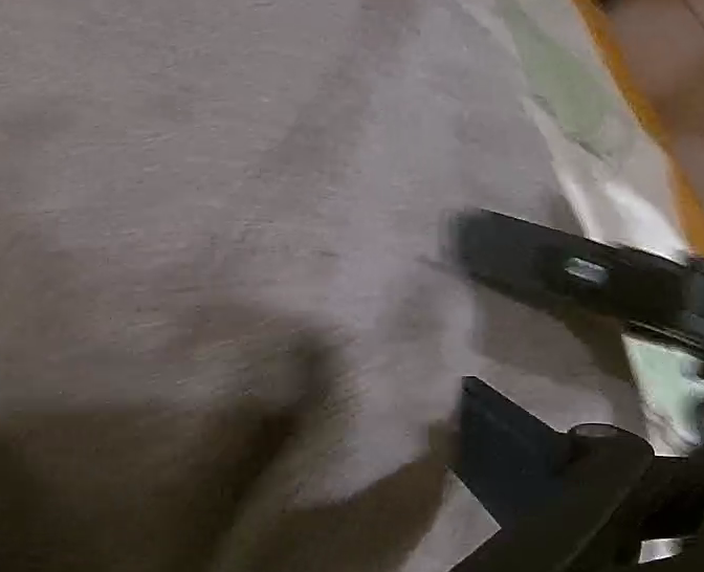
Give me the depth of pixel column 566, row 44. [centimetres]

Roughly 66.0 cm.

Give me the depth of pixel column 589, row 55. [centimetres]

Roughly 70.4 cm.

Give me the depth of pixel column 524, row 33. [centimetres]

Roughly 58.1 cm.

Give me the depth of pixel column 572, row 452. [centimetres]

Roughly 10.4 cm.

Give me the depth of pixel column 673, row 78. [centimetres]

Roughly 92.5 cm.

